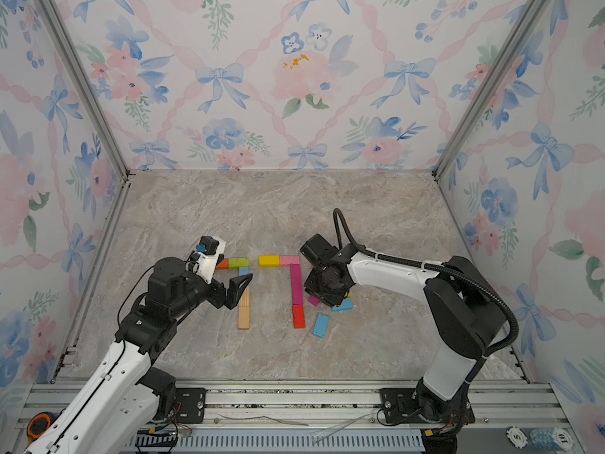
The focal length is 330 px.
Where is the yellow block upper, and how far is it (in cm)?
(264, 261), 98.9 cm
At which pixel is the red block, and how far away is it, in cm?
(299, 320), 88.6 cm
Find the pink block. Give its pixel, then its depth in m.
(285, 261), 0.991 m
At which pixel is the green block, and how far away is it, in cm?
(234, 263), 98.3 cm
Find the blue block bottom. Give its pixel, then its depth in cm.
(320, 328), 86.6 cm
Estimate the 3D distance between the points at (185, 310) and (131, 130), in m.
0.738
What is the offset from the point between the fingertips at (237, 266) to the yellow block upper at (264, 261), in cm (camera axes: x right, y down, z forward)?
6.5, 2.4, 22.3
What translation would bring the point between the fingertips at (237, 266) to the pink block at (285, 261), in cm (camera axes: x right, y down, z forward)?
12.7, 2.4, 22.5
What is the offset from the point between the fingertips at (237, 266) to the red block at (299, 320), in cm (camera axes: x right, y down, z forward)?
15.8, 16.5, 12.0
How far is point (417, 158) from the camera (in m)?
1.238
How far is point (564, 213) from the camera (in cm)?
75.9
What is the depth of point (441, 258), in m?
1.012
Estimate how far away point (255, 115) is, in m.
1.094
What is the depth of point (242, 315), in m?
0.889
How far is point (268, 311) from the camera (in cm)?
90.5
